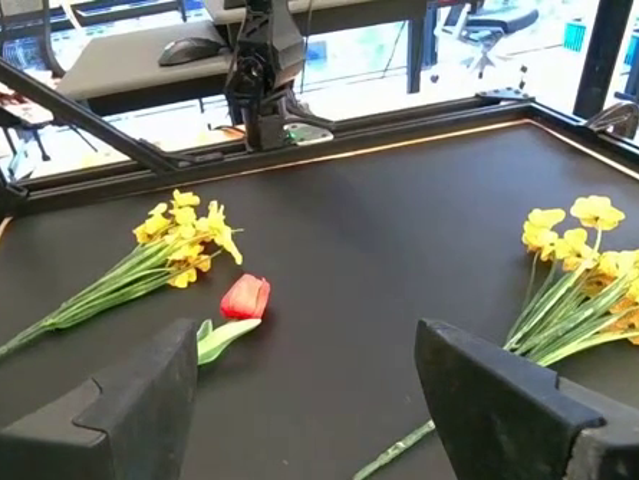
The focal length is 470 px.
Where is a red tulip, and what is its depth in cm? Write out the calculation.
Pixel: (244, 301)
Edges: (224, 296), (267, 296)
Apparent size = 267 − 224 = 43 px
Actual size ≈ 3.4 cm
Depth = focal length × actual size / apparent size = 470 × 3.4 / 43 = 37.2 cm
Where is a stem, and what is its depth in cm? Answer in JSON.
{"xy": [420, 431], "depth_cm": 27.7}
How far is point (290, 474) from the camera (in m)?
0.270
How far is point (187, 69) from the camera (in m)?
0.897
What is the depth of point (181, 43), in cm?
91.2
